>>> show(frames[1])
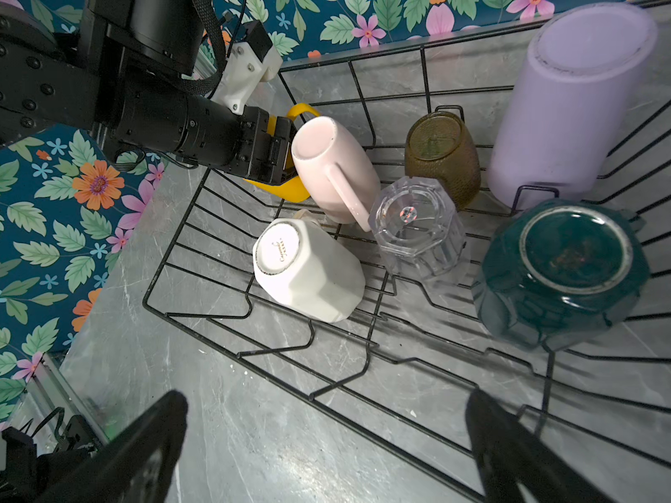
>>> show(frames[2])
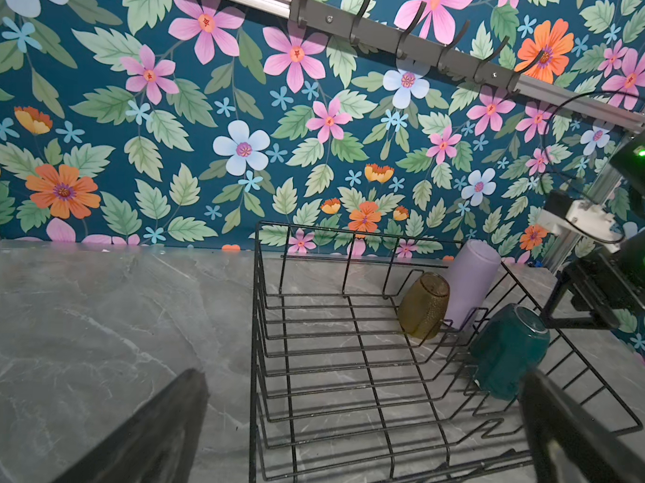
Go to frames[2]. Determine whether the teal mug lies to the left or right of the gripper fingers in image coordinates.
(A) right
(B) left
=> A
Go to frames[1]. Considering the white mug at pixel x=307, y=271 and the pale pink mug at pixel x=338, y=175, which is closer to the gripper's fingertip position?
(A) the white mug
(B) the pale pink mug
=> A
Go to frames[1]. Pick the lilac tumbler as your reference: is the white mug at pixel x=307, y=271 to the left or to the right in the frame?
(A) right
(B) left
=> B
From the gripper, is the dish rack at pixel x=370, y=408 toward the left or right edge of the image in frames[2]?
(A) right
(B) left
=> A
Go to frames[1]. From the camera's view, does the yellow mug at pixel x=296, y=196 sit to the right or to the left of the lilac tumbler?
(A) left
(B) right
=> A
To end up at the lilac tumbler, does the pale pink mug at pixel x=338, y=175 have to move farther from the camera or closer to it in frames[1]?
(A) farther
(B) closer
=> B
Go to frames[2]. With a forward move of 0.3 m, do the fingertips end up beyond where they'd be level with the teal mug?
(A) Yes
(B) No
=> A
